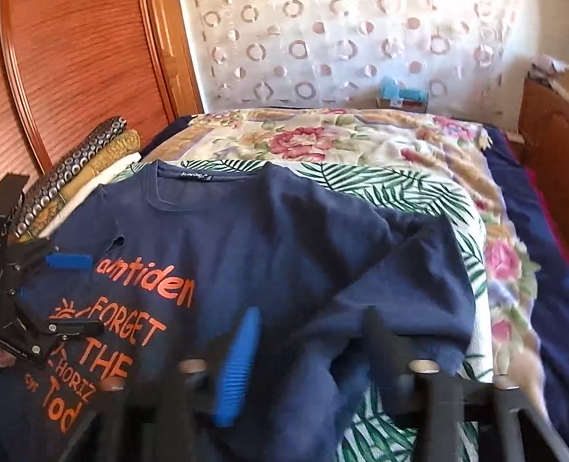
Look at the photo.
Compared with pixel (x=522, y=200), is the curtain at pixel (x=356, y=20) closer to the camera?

nope

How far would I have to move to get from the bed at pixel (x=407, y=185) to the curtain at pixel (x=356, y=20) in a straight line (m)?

around 1.727m

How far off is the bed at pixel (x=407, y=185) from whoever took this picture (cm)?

around 29.3cm

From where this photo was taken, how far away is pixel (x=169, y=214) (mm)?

around 325mm

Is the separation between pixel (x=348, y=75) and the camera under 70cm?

nope

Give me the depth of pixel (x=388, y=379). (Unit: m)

around 0.073m

